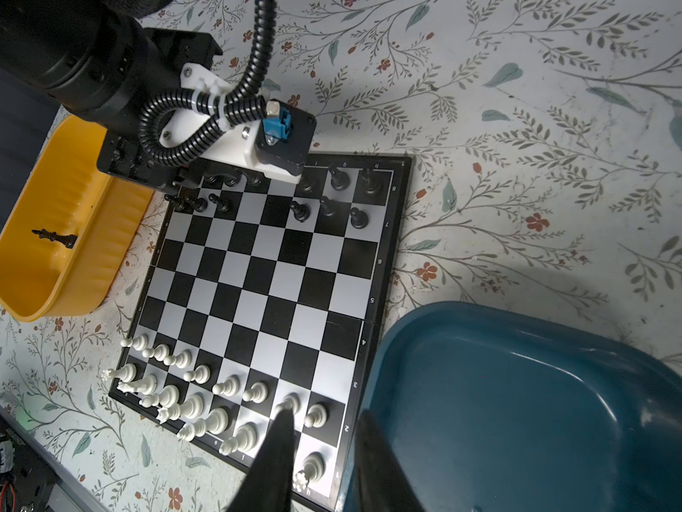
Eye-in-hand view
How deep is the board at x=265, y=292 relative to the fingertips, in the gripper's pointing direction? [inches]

About 7.1 in

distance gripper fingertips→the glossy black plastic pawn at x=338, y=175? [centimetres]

About 20.9 cm

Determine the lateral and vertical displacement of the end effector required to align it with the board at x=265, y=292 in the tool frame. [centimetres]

5.5 cm left and 7.0 cm down

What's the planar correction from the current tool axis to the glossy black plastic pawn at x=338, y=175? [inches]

0.6 in right and 1.2 in up

